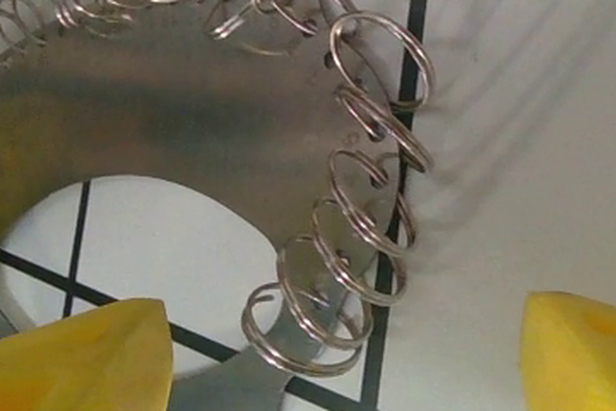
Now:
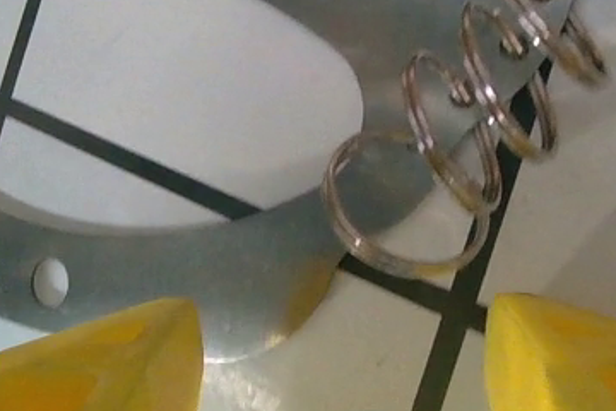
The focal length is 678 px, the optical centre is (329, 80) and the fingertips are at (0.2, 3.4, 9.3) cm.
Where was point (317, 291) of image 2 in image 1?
out of view
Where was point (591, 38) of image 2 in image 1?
[411, 213]
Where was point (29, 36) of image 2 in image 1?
[82, 236]
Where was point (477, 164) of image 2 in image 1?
[358, 305]
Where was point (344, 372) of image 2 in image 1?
out of view
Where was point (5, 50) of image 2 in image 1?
[69, 247]
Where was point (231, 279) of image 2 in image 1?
[221, 410]
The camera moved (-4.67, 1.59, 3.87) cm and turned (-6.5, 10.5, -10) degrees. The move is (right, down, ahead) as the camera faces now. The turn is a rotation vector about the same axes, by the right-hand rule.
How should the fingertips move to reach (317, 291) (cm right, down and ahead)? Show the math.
In image 1: out of view, so can't triangulate
Depth by eye: about 10.5 cm
Right of the camera = (x - centre x) * depth / focal length = (317 - 329) * 10.5 / 678 = -0.2 cm
Down from the camera = (y - centre y) * depth / focal length = (291 - 80) * 10.5 / 678 = 3.3 cm
Offset = (right, down, depth) - fingertips = (-0.2, 3.3, 10.5) - (0.2, 3.4, 9.3) = (-0.4, -0.1, 1.2) cm
If I closed now, would that point be between the fingertips? maybe
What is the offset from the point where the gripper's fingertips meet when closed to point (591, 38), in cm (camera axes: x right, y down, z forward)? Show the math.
In image 1: (411, 213)
Lens distortion: small
With the camera's turn undone = (411, 213) rotated by (6.5, -10.5, 10) degrees = (269, 136)
Shift in x = 269 - 591 = -322 px
Pixels from centre = 269 - 329 = -60 px
Depth = (focal length * move right - pixels from centre * move ahead) / shift = (678 * (-4.67) - (-60) * 3.87) / (-322) = (-3166.26 - (-232.2)) / (-322) = -2934.06 / (-322) = 9.1 cm
Right of the camera = (x - centre x) * depth / focal length = (591 - 329) * 9.1 / 678 = 3.5 cm
Down from the camera = (y - centre y) * depth / focal length = (38 - 80) * 9.1 / 678 = -0.6 cm
Offset = (right, down, depth) - fingertips = (3.5, -0.6, 9.1) - (0.2, 3.4, 9.3) = (3.3, -4.0, -0.2) cm
If I closed now, would that point be between the fingertips? no
